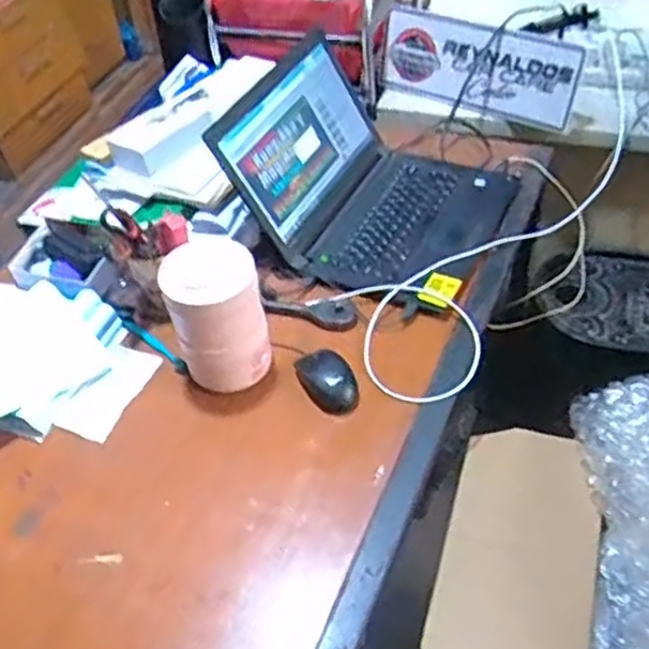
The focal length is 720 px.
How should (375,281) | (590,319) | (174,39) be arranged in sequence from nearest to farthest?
(375,281) < (590,319) < (174,39)

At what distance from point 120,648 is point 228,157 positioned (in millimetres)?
673

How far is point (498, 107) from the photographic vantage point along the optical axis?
54.94 inches

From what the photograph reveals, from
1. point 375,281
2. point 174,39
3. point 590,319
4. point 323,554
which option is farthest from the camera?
point 174,39

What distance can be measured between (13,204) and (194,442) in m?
2.112

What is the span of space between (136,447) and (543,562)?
21.26 inches

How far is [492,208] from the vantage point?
3.914 feet

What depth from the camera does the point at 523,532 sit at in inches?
36.24

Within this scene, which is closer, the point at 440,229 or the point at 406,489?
the point at 406,489

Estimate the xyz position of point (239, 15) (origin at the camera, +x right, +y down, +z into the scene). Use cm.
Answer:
(-16.2, -58.2, 142.0)

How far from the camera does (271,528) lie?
31.91 inches

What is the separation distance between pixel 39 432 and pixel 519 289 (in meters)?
0.935

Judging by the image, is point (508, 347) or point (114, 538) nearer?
point (114, 538)

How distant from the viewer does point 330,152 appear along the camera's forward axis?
1.186 m

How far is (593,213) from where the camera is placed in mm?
1512

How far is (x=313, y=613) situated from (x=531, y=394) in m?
0.916

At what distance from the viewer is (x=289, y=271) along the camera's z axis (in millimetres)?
1114

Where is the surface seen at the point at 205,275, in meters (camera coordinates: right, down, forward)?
(-0.144, -0.058, 0.880)

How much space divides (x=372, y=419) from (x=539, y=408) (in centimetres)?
74.7

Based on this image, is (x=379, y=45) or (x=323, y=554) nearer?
(x=323, y=554)

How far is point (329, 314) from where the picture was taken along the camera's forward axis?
40.94 inches

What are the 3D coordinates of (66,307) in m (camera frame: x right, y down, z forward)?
(-0.382, -0.023, 1.078)

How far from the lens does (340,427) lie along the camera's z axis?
2.990ft
